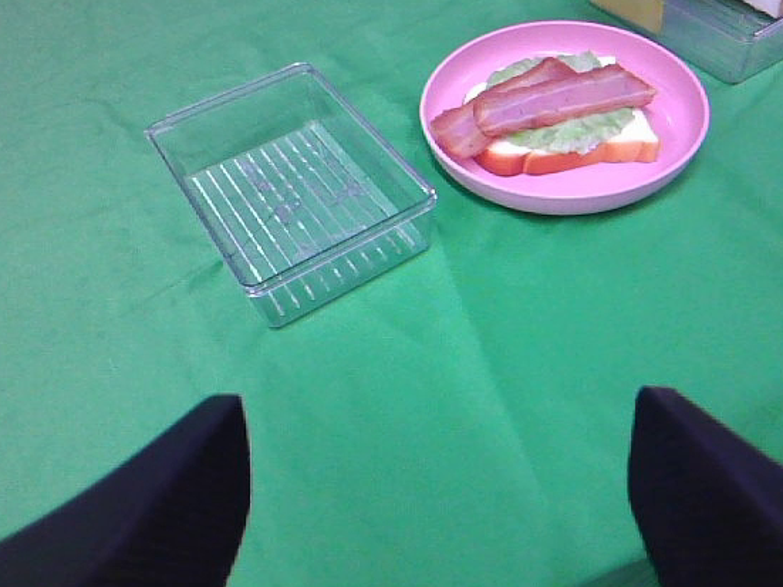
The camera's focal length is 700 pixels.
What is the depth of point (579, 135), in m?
0.502
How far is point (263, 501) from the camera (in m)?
0.372
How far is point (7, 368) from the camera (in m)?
0.437
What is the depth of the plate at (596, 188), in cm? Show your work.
Actual span ≈ 20.8 cm
Edge pixels: (419, 117), (708, 117)
Apparent span = 708 - 419 = 289 px
Distance from the camera = focal length * actual span / apparent span = 700 * 20.8 / 289 = 50.4 cm
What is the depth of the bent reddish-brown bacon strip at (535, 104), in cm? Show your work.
Actual span ≈ 13.3 cm
Edge pixels: (475, 118), (645, 81)
Apparent span = sqrt((645 - 475)^2 + (118 - 81)^2) = 174 px
Distance from the camera = focal length * actual span / apparent span = 700 * 13.3 / 174 = 53.5 cm
